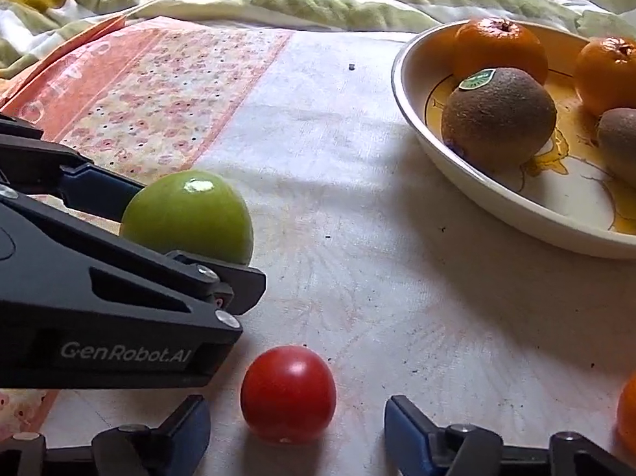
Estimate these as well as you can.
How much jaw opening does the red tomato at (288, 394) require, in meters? 0.028 m.
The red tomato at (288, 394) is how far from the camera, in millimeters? 135 mm.
